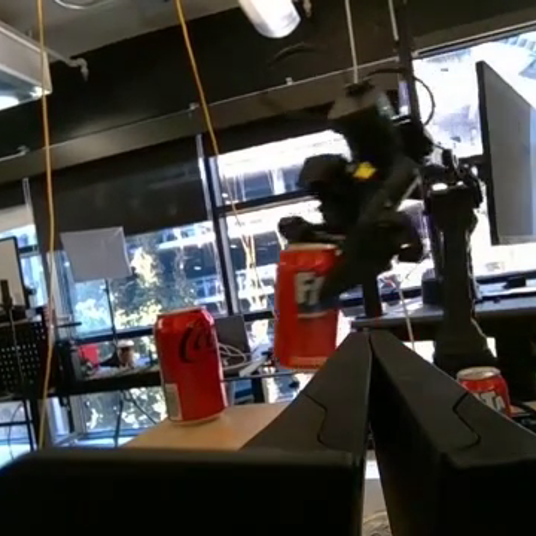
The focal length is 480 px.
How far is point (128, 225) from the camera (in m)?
3.47
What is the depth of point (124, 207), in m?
3.46
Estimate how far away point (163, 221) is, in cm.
343.2
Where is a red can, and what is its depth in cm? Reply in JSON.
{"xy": [186, 337], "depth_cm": 50.8}
